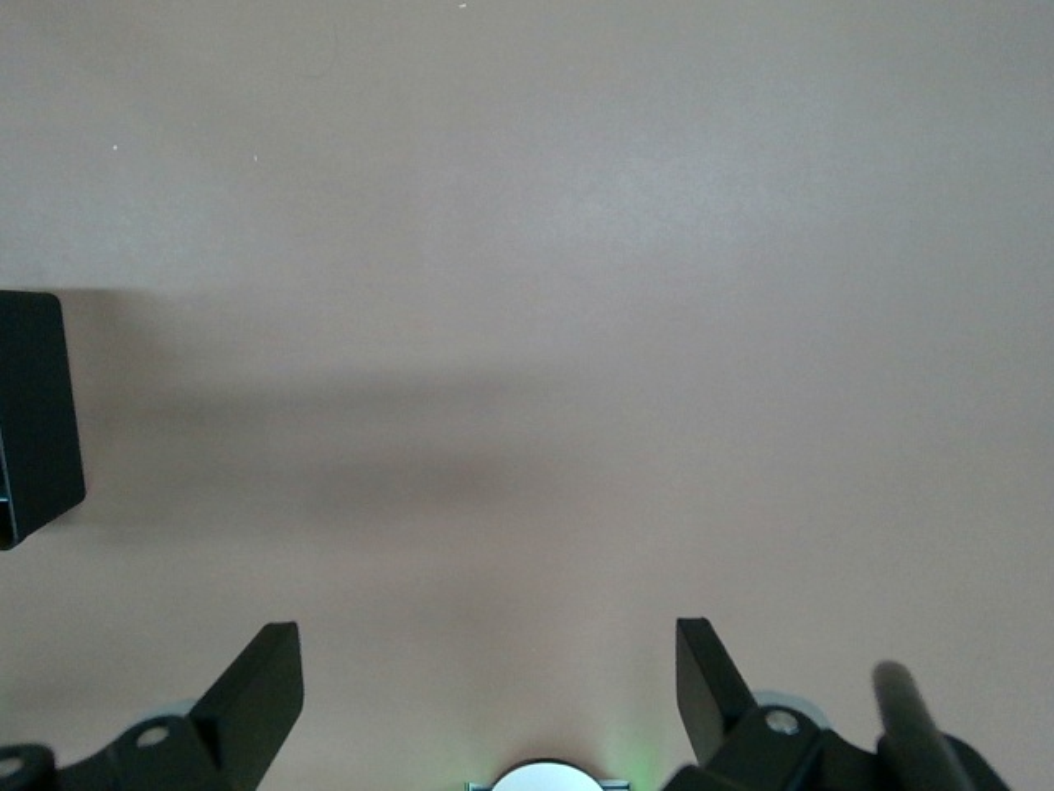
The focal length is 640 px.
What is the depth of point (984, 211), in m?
0.589
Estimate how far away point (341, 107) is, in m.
0.600
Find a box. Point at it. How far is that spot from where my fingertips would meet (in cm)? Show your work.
Where the fingertips would meet: pixel (489, 630), depth ≈ 16.4 cm
Box: pixel (38, 414), depth ≈ 59.8 cm
Ahead = object depth − fingertip depth = 59.8 − 16.4 = 43.4 cm
Right of the fingertips ≈ -45.6 cm
Down from the fingertips ≈ -4.4 cm
Distance = √(ahead² + right² + down²) = √(43.4² + (-45.6)² + (-4.4)²) = 63.1 cm
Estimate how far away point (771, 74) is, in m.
0.576
